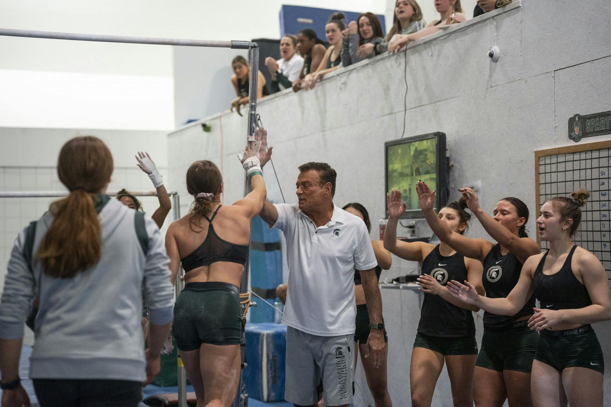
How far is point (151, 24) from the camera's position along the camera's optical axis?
9312 mm

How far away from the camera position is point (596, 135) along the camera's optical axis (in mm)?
3331

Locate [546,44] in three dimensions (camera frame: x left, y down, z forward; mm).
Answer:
(-1389, -918, 3638)

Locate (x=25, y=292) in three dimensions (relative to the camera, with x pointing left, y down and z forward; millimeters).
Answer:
(857, 273, 1932)

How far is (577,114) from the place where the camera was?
11.3ft

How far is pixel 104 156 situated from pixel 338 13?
15.5 ft

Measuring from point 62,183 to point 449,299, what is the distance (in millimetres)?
2101

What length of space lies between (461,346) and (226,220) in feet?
4.91

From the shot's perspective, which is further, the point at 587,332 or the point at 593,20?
the point at 593,20

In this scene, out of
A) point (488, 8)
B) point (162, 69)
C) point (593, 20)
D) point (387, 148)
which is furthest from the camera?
point (162, 69)

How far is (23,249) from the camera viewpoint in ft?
6.34

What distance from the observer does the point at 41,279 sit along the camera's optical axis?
192 cm

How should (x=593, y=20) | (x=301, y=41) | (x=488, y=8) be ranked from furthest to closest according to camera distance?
(x=301, y=41), (x=488, y=8), (x=593, y=20)

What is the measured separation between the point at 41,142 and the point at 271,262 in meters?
3.96

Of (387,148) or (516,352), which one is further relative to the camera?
(387,148)

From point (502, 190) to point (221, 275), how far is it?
2011mm

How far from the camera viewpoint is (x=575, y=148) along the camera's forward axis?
3.42 meters

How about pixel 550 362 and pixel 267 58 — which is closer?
pixel 550 362

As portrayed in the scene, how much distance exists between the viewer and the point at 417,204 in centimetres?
450

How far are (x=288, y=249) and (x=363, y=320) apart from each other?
84cm

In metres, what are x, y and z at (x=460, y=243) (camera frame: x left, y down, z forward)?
(-0.83, 0.21, 3.40)

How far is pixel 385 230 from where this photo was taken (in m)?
3.68

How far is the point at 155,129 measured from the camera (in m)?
9.44
